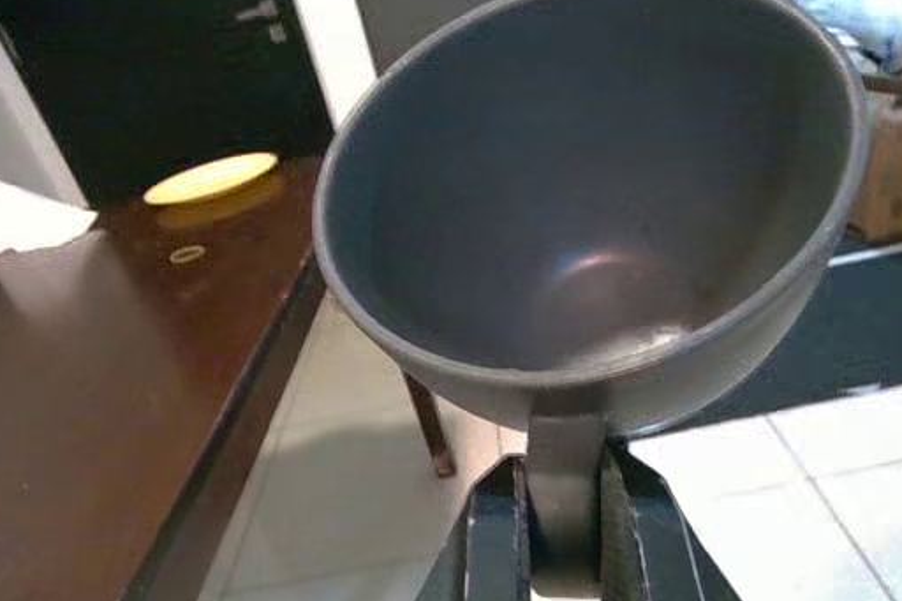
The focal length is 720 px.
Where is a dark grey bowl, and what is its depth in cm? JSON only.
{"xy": [584, 205], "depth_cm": 16.9}
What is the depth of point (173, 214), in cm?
102.3
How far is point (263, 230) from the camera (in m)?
0.88
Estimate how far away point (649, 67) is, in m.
0.14
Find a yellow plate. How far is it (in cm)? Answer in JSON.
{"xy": [215, 178], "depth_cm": 111.5}
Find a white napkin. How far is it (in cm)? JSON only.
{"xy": [4, 215], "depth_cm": 101.7}
